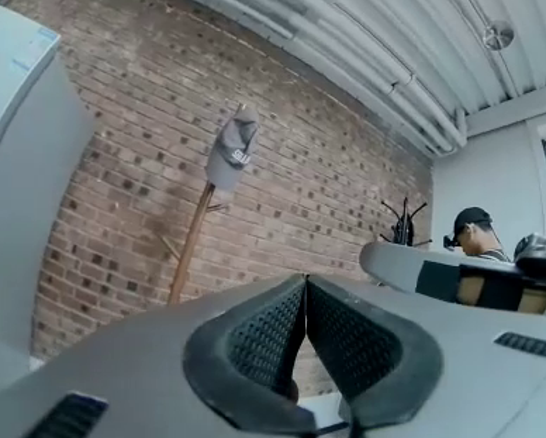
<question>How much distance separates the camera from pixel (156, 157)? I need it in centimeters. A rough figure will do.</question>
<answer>It's 91 centimeters away.</answer>
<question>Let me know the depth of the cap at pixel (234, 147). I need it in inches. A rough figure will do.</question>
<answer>It's 23 inches away.</answer>
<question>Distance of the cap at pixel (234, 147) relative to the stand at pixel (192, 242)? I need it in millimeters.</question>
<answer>roughly 320 millimeters</answer>
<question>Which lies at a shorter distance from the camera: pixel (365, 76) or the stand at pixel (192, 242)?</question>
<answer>The stand at pixel (192, 242) sits closer.</answer>
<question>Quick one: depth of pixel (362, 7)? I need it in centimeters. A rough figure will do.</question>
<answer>Somewhere near 93 centimeters.</answer>
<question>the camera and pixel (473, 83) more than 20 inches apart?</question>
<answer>yes</answer>
